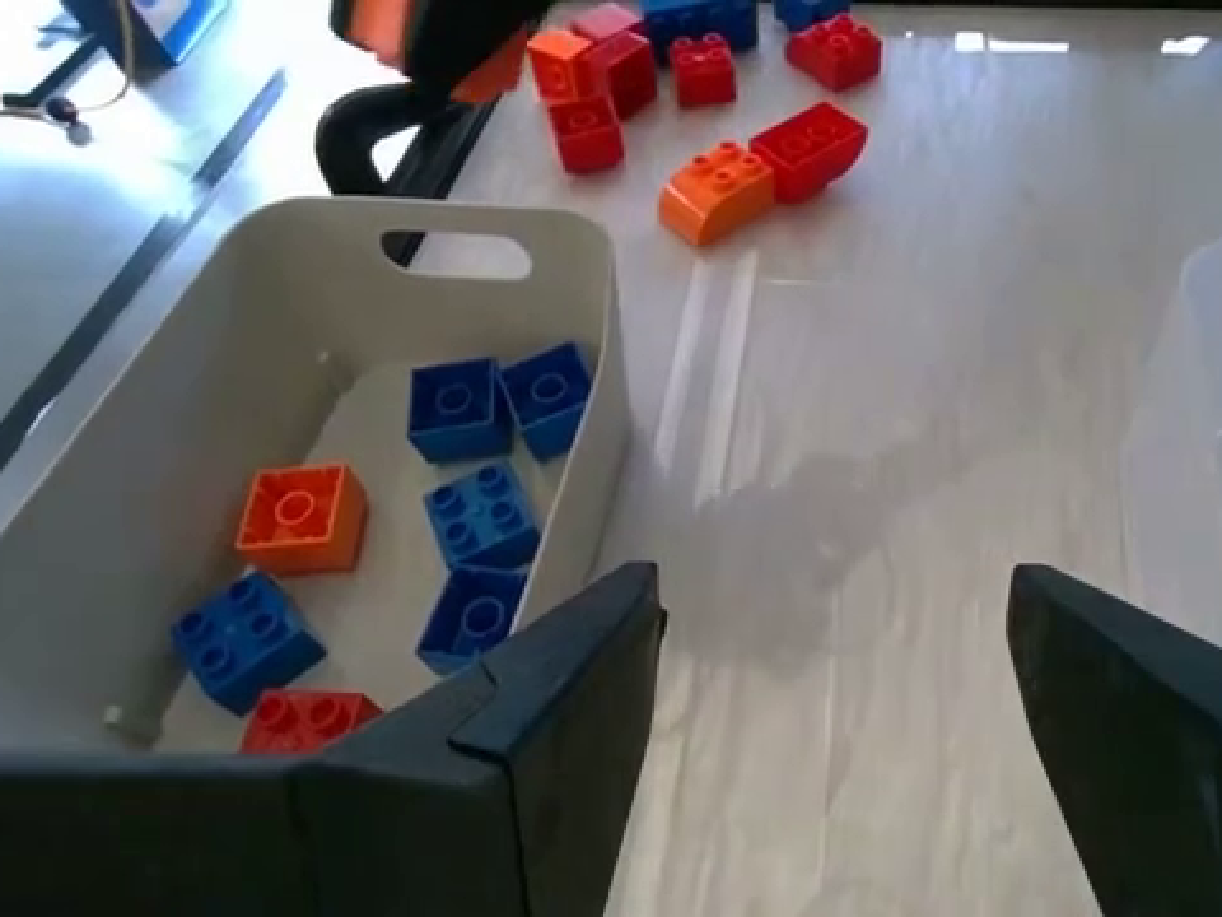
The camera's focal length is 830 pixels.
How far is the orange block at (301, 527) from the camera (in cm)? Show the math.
Real size ≈ 3.7 cm
Opposite edges: (297, 466), (304, 570)
Size in the image = √((304 - 297)² + (570 - 466)²) = 104 px
Distance = focal length × real size / size in the image = 830 × 3.7 / 104 = 29.5 cm
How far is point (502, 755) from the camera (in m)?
0.06
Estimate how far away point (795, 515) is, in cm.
29.8
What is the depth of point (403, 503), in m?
0.31
